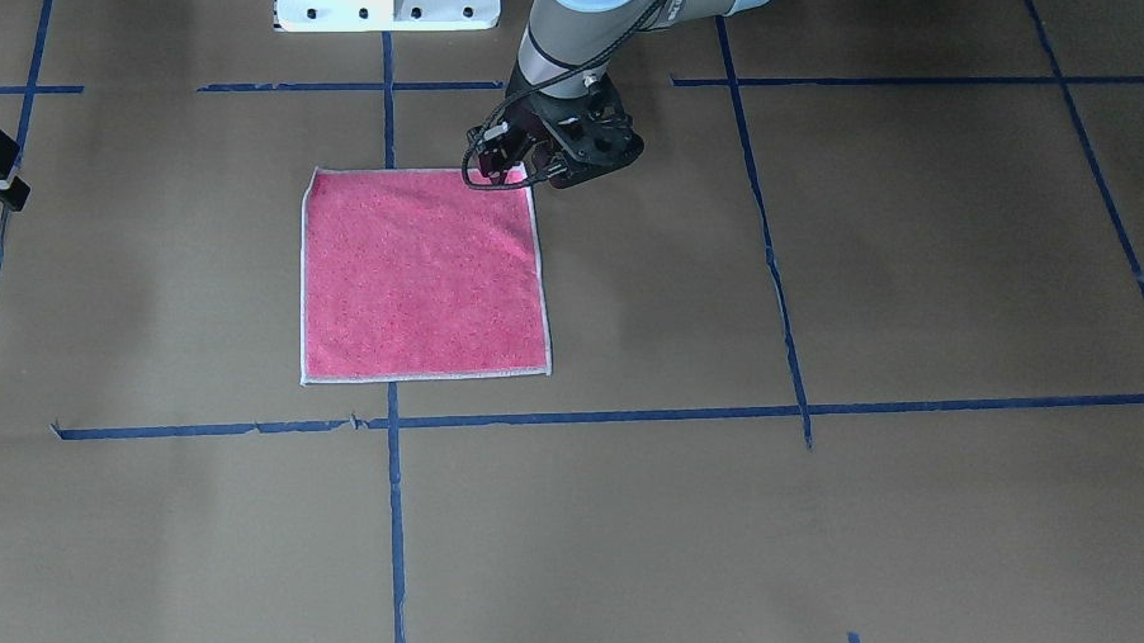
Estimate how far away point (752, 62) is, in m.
1.034
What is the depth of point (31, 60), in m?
0.989
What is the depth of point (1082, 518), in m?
0.821
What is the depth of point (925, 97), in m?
1.020
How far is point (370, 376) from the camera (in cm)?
84.9
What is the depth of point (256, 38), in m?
1.018
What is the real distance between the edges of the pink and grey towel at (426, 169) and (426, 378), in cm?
23.7
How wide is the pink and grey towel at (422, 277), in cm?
24.9
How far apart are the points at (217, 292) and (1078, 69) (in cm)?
104.7
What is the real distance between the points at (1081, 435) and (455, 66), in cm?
75.0
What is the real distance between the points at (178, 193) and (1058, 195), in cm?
96.4
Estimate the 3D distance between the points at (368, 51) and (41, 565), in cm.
63.7
